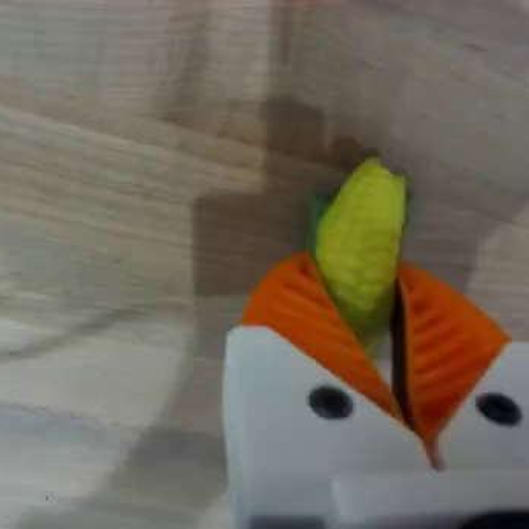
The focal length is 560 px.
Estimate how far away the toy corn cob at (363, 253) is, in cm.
17.3
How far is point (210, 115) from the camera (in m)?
0.18
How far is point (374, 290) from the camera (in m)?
0.17
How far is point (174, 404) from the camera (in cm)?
22.8
